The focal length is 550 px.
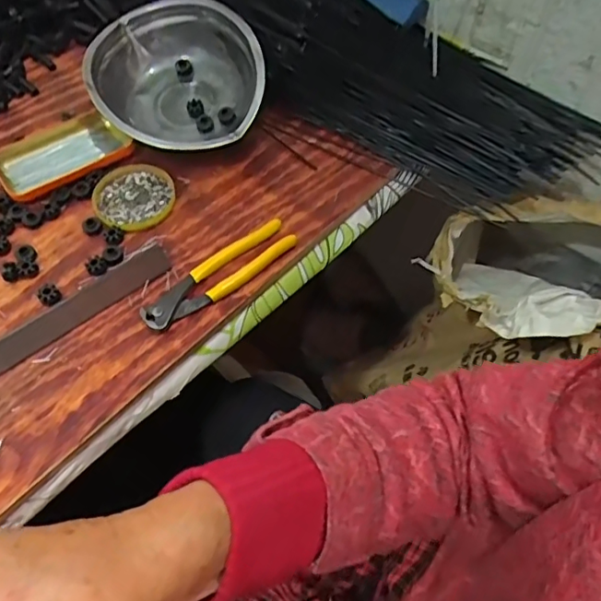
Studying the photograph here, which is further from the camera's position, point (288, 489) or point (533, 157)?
point (533, 157)

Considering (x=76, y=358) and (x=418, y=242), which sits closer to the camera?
(x=76, y=358)

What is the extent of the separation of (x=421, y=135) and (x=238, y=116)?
8.50 inches

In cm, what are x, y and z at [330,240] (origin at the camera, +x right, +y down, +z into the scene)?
(3.2, -6.5, 59.2)

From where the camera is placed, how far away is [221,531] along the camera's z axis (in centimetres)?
20.6

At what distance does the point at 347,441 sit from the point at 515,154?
1.583 ft

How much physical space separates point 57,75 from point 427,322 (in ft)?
2.43

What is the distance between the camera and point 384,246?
3.579 feet

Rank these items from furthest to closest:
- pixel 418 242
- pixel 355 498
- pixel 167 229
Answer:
1. pixel 418 242
2. pixel 167 229
3. pixel 355 498

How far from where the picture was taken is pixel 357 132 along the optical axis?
2.120 feet

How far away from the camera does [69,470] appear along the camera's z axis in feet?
1.57

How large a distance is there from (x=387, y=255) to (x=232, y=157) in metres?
0.57

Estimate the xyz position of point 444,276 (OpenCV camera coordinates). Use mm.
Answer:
(191, -31, 731)

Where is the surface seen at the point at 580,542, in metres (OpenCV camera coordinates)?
(0.119, 0.103, 0.235)

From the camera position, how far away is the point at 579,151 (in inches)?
26.92

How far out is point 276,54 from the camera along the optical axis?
690 mm

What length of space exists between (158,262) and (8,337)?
0.15 meters

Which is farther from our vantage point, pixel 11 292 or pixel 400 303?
pixel 400 303

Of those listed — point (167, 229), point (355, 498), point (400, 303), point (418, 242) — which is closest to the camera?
point (355, 498)

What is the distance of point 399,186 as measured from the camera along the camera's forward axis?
62.5 cm

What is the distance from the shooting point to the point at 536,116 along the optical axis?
67.2 centimetres

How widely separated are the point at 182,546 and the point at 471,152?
54.8 centimetres

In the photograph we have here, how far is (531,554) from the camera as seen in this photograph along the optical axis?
0.28 meters
